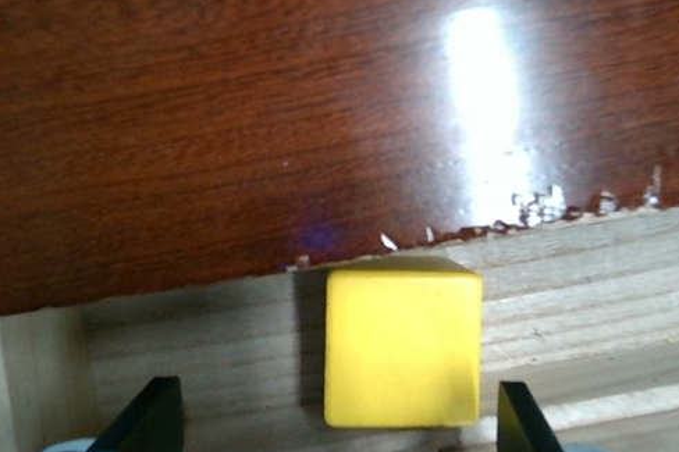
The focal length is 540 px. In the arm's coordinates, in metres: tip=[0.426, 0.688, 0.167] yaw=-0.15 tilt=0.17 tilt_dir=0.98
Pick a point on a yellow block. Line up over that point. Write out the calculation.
Yellow block: at (404, 344)
Where the gripper would land: (344, 388)
Error right in the image: about 0.018 m
Error up in the image: about 0.013 m
Image right, in the arm's axes = (cos(yaw), sin(yaw)) = (cos(-0.15), sin(-0.15)) = (0.989, -0.149)
Image up, in the arm's axes = (-sin(yaw), cos(yaw)) = (0.149, 0.989)
Move = error right * image right + error up * image up = 0.018 * (0.989, -0.149) + 0.013 * (0.149, 0.989) = (0.020, 0.010) m
Goal = tip + move = (0.426, 0.688) + (0.020, 0.010) = (0.446, 0.698) m
Length of the move = sqrt(0.020^2 + 0.010^2) = 0.022 m
Lined up already (within 0.02 m)? 0.022 >= 0.02, so no
